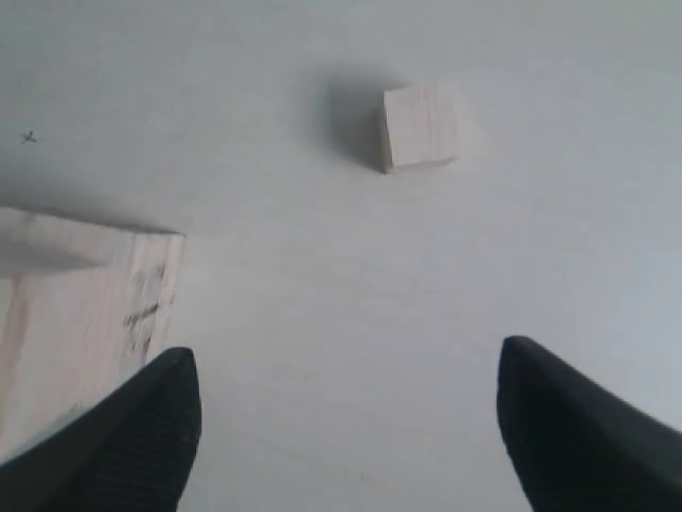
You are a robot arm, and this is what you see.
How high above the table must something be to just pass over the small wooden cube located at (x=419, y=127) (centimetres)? 4.1 cm
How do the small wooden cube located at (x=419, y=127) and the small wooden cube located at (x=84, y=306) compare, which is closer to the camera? the small wooden cube located at (x=84, y=306)
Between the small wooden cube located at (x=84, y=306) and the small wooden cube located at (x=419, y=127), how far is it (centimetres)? 18.5 cm
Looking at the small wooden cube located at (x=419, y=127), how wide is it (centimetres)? 3.9 cm
